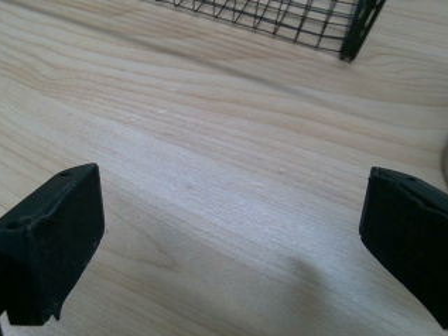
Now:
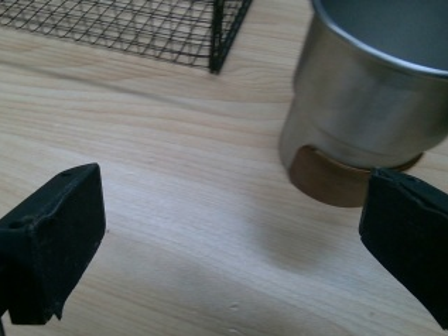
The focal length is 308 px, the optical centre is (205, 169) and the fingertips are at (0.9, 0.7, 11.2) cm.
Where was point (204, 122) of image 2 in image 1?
[341, 124]
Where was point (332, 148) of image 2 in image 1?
out of view
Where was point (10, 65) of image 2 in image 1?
[101, 32]
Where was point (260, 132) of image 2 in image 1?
[415, 144]
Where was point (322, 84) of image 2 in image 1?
out of view
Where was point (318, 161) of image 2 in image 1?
out of view
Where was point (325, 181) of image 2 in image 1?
out of view
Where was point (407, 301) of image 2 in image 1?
out of view
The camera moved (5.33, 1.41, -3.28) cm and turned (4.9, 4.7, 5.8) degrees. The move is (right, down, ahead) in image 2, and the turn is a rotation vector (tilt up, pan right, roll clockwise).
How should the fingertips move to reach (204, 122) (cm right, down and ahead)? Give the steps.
In image 1: (341, 124)
Lens distortion: small
With the camera's turn undone = (341, 124) rotated by (-4.9, -4.7, -5.8) degrees = (307, 140)
Shift in x = 307 - 204 = 103 px
Pixels from centre = 307 - 205 = 102 px
Depth = (focal length × move right - pixels from centre × move ahead) / shift = (308 × 5.33 - 102 × (-3.28)) / 103 = (1641.64 - (-334.56)) / 103 = 1976.2 / 103 = 19.2 cm
Right of the camera = (x - centre x) × depth / focal length = (204 - 205) × 19.2 / 308 = -0.1 cm
Down from the camera = (y - centre y) × depth / focal length = (122 - 169) × 19.2 / 308 = -2.9 cm
From the fingertips = (right, down, depth) - fingertips = (-0.1, -2.9, 19.2) - (0.9, 0.7, 11.2) = (-1.0, -3.6, 8.0) cm
If I closed now, would that point be between the fingertips? no
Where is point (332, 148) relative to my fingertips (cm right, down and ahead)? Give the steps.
In image 1: out of view, so can't triangulate
Depth by eye ≈ 13.3 cm
Right of the camera = (x - centre x) × depth / focal length = (332 - 205) × 13.3 / 308 = 5.5 cm
Down from the camera = (y - centre y) × depth / focal length = (148 - 169) × 13.3 / 308 = -0.9 cm
From the fingertips = (right, down, depth) - fingertips = (5.5, -0.9, 13.3) - (0.9, 0.7, 11.2) = (4.6, -1.6, 2.1) cm
If I closed now, would that point be between the fingertips? no
